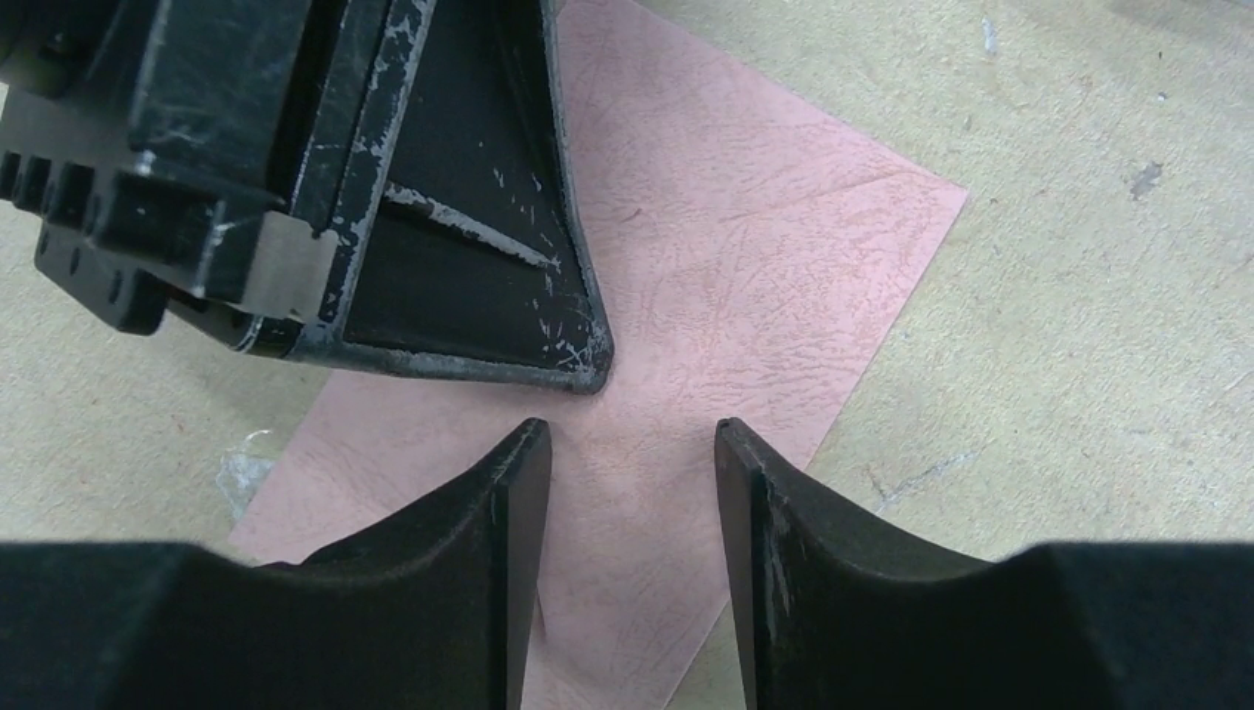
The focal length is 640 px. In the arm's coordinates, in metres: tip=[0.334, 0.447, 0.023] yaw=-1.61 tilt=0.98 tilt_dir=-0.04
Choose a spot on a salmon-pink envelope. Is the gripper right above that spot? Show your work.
Salmon-pink envelope: at (763, 222)
Where the gripper would land: (630, 476)
Error right in the picture ≈ 0.033 m
Error up in the picture ≈ 0.061 m
Picture right, in the arm's axes = (cos(yaw), sin(yaw)) = (cos(-1.61), sin(-1.61)) = (-0.039, -0.999)
Picture up, in the arm's axes = (-sin(yaw), cos(yaw)) = (0.999, -0.039)
Move = error right · picture right + error up · picture up = 0.033 · (-0.039, -0.999) + 0.061 · (0.999, -0.039) = (0.060, -0.035) m
Target = tip + move = (0.334, 0.447) + (0.060, -0.035) = (0.394, 0.412) m
Distance to move = √(0.060² + (-0.035)²) = 0.069 m
Lined up (within 0.02 m)? 0.069 ≥ 0.02, so no
